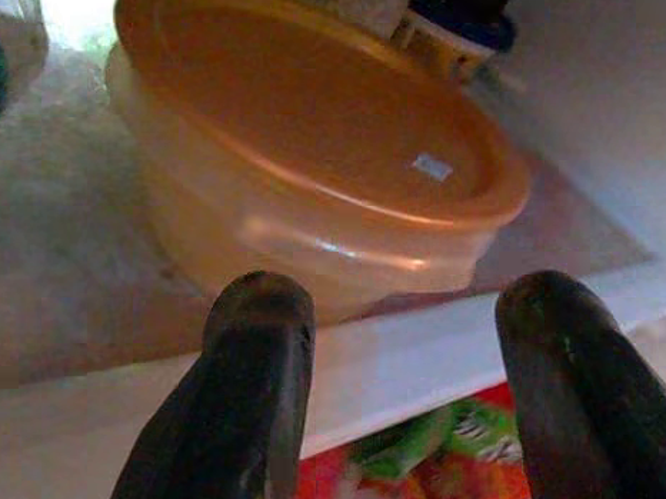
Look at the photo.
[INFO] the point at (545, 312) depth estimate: 8.5 centimetres.
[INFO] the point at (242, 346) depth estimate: 7.3 centimetres.
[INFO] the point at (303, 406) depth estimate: 8.0 centimetres.
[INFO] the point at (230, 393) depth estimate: 6.6 centimetres.
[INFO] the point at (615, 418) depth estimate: 6.2 centimetres.
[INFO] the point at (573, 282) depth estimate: 9.2 centimetres.
